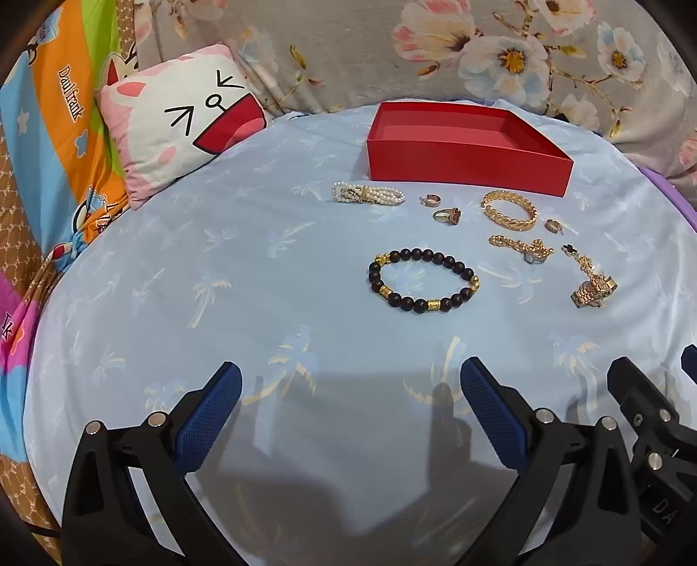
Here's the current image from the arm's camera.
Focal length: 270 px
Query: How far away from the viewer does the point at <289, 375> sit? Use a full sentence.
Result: The camera sees the point at <289, 375> at a depth of 13.8 centimeters.
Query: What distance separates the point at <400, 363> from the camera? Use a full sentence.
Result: From the viewpoint of this photo, the point at <400, 363> is 13.5 centimeters away.
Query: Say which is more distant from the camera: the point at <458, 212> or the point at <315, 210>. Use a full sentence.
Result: Comparing how far the point at <458, 212> and the point at <315, 210> are from the camera, the farther is the point at <315, 210>.
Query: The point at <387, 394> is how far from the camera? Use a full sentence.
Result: Seen from the camera, the point at <387, 394> lies at a depth of 12.4 centimeters.
